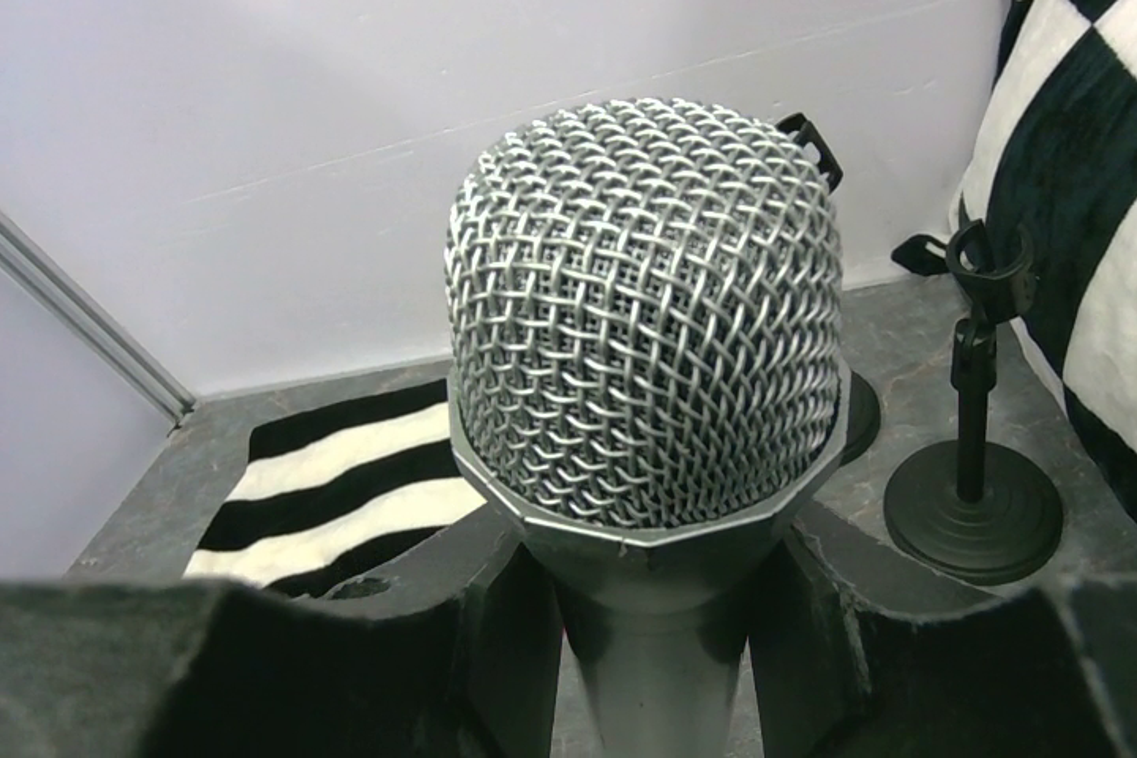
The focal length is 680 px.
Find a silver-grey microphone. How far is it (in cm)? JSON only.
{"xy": [649, 378], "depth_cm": 6.9}
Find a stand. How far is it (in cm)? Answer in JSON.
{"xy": [970, 496], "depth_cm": 44.6}
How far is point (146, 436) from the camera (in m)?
0.88
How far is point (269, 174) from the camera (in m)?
0.68
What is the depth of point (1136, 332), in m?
0.33
